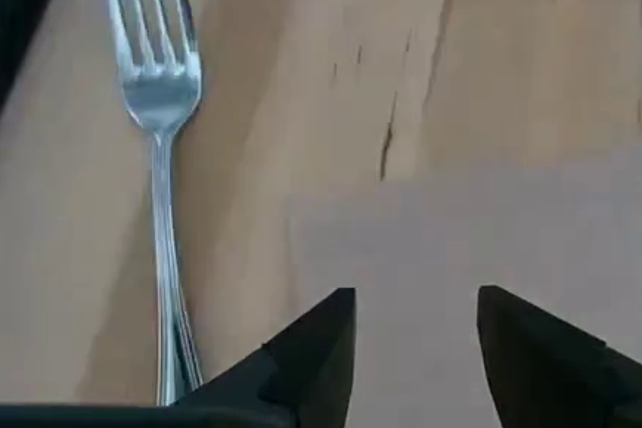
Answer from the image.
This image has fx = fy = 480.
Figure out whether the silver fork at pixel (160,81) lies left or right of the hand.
left
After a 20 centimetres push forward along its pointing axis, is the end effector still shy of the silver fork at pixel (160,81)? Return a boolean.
false
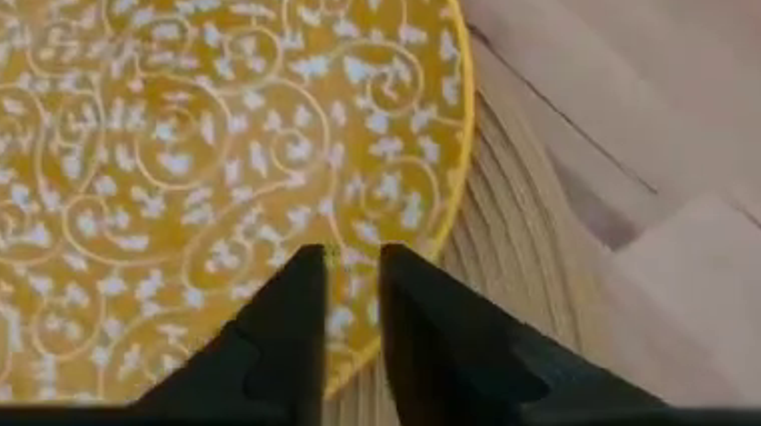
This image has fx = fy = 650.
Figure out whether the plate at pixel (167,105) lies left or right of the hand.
left
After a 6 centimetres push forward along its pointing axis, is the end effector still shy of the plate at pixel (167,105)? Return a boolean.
true
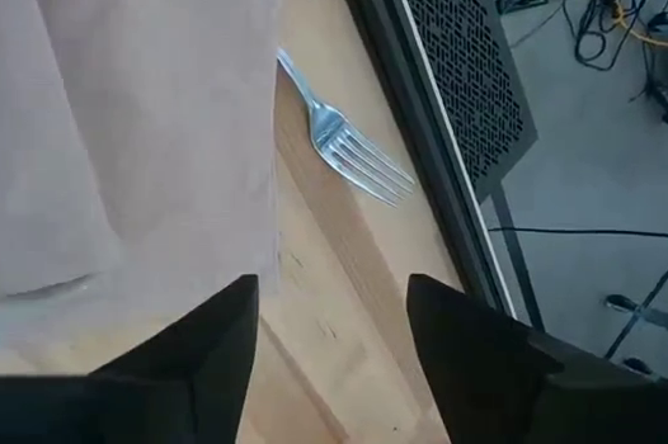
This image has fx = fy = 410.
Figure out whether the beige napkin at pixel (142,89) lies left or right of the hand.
left
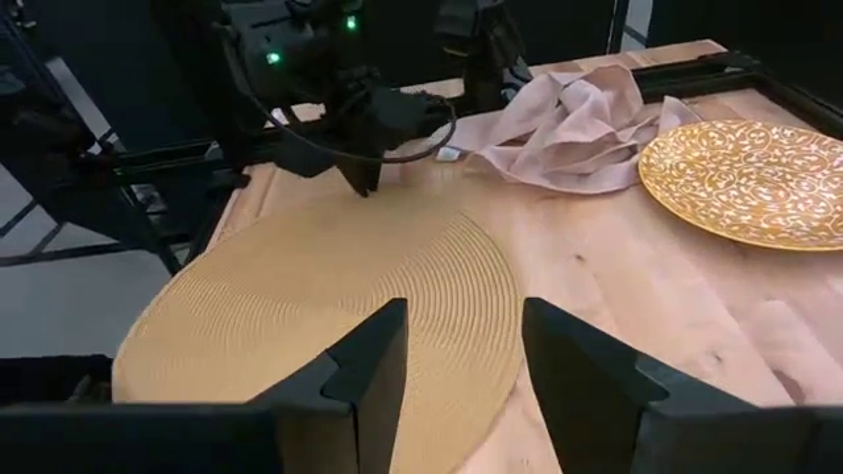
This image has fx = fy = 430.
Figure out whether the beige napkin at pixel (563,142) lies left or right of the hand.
right
